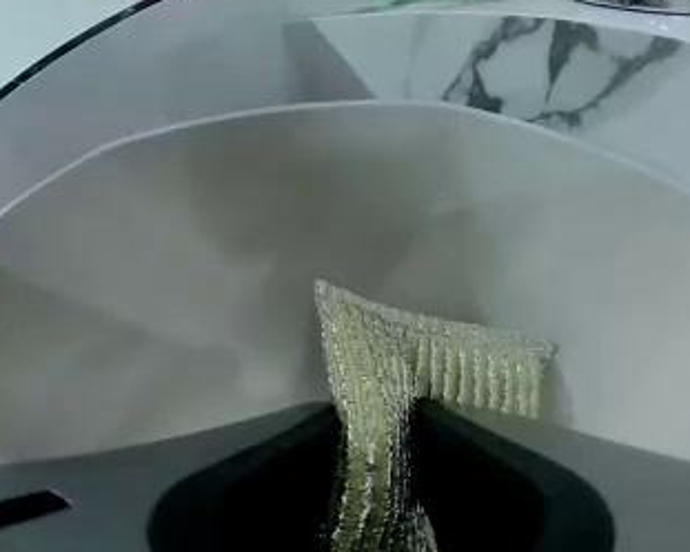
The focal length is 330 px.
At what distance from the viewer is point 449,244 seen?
0.395 feet

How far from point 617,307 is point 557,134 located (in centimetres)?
6.0

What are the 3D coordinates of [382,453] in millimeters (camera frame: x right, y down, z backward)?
(10, 55, -98)

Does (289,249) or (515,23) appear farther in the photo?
(289,249)

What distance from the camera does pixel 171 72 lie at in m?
0.177

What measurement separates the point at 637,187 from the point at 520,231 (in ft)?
0.135

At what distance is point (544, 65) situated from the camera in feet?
0.270

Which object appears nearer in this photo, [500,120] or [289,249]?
[500,120]

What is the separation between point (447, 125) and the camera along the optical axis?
105 millimetres

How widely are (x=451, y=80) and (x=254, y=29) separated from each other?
148 mm

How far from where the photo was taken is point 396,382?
10.5cm

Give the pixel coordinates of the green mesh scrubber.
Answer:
[371, 530]

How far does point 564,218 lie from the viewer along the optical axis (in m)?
0.094

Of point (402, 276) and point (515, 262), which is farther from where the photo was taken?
point (402, 276)

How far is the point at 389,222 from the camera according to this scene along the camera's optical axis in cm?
12.6

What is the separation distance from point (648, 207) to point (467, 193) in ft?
0.198

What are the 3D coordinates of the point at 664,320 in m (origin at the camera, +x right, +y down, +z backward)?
(0.095, 0.016, -0.075)

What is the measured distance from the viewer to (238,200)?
124mm
